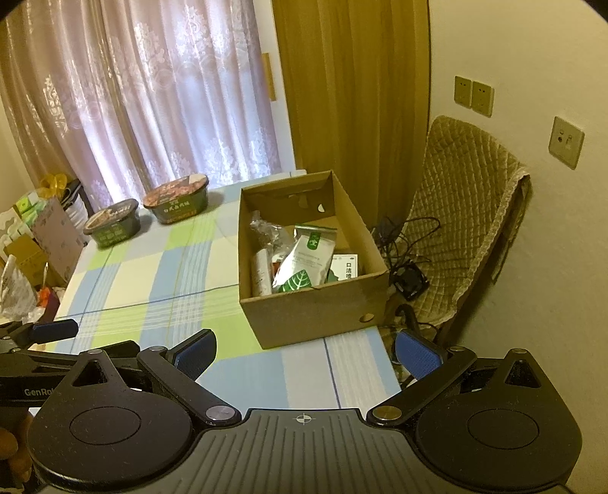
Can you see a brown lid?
yes
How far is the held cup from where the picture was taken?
I can't tell, because I don't see any held cup.
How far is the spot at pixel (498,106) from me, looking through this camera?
20.5 inches
